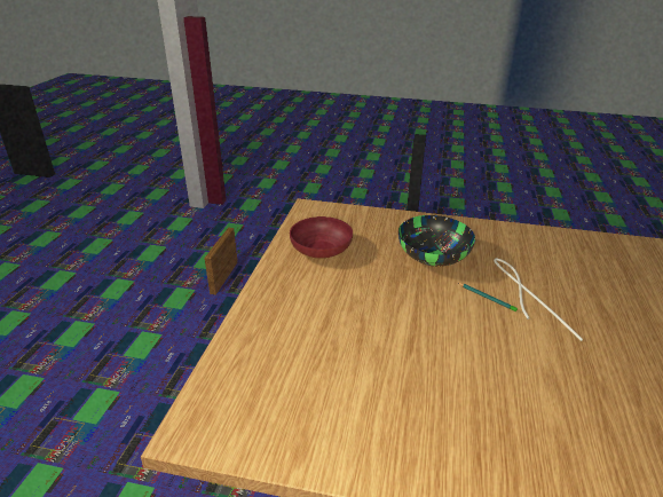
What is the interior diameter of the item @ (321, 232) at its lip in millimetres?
137
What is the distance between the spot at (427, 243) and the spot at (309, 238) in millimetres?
277
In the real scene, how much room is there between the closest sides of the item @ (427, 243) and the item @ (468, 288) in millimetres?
42
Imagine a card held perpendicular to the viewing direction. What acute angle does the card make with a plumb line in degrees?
33
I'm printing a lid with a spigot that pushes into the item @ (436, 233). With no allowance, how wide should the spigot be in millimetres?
166
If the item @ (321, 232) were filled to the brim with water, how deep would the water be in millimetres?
45
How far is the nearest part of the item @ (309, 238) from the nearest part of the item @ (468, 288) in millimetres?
249
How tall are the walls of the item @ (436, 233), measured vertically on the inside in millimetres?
62
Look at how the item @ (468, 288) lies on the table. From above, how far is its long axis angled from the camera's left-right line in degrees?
42
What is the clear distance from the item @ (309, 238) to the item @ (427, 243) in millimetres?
102
